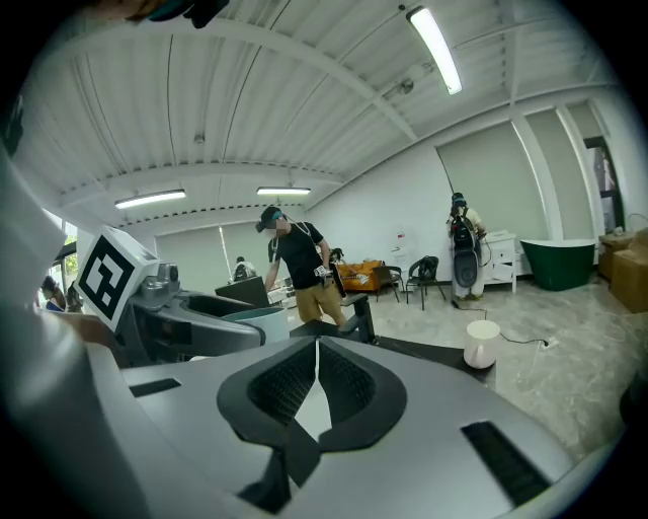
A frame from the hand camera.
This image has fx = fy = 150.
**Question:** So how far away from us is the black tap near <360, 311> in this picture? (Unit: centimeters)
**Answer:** around 51.7 cm

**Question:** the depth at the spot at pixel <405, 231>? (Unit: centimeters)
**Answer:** around 281.7 cm

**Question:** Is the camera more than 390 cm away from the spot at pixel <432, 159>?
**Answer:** no

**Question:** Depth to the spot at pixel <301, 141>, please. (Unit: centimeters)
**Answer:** around 199.4 cm

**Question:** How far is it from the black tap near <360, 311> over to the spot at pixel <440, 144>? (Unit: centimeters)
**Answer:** around 330.1 cm

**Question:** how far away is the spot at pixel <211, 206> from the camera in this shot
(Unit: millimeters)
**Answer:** around 3088 mm

